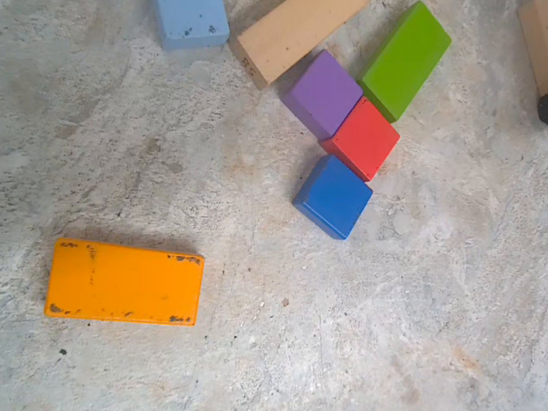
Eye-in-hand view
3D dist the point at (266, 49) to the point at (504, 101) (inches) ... 7
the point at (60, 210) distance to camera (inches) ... 8
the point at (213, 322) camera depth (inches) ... 9
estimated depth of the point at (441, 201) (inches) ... 10
